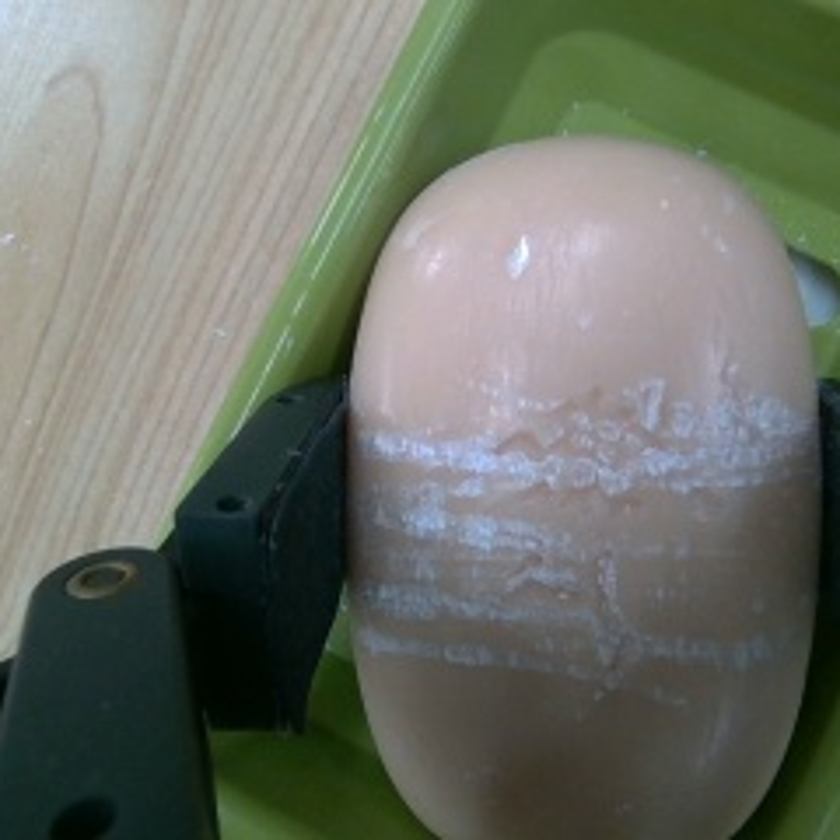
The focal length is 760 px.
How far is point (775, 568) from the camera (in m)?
0.077
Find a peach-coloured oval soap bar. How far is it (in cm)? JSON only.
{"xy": [586, 502], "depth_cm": 7.4}
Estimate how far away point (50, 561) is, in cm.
13.6
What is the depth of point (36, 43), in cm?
13.8
